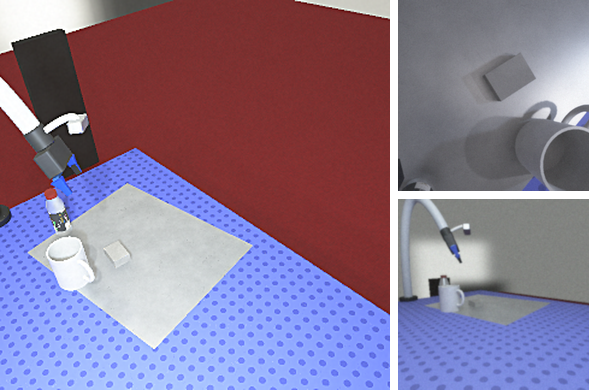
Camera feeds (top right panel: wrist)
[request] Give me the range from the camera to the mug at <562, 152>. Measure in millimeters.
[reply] 335
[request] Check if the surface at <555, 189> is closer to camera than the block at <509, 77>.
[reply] Yep.
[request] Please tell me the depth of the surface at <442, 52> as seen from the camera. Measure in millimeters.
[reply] 310
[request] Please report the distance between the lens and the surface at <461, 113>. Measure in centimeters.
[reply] 31.3
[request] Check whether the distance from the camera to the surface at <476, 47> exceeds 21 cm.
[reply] Yep.
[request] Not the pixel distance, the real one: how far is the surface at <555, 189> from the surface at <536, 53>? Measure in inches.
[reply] 7.3
